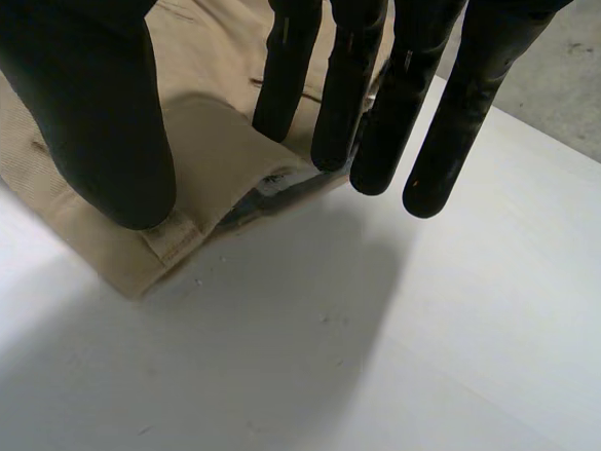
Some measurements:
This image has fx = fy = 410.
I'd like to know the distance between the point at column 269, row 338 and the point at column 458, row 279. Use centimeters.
10.4 centimeters
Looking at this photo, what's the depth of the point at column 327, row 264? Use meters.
0.153 meters
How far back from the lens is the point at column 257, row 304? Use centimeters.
12.5 centimeters
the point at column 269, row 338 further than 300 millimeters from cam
no
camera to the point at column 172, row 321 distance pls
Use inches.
4.3 inches
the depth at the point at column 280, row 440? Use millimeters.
100 millimeters
